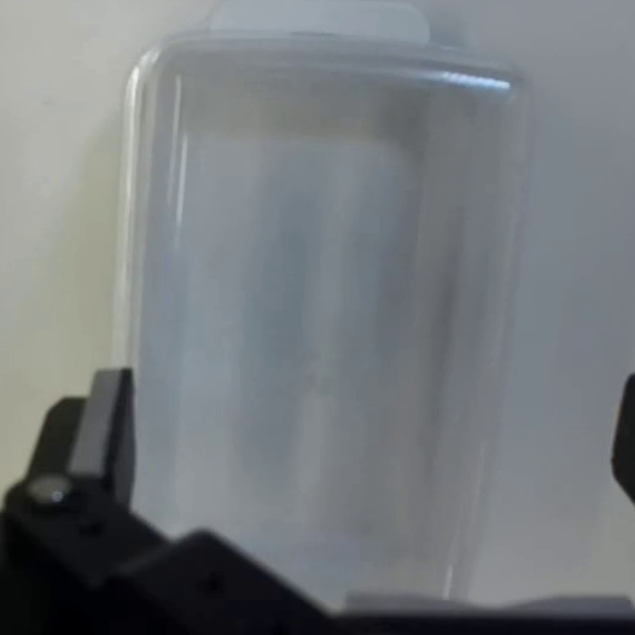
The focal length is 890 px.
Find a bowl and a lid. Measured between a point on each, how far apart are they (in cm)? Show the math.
Bowl: at (321, 254), depth ~ 26.0 cm
Lid: at (321, 17), depth ~ 24.9 cm
Gap across the image ~ 6.6 cm
Depth gap = 26.0 - 24.9 = 1.1 cm
Total distance = sqrt(gap across the image**2 + depth gap**2) = sqrt(6.6**2 + 1.1**2) = 6.7 cm
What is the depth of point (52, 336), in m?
0.272
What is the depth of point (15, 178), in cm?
26.2
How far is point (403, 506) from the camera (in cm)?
27.5
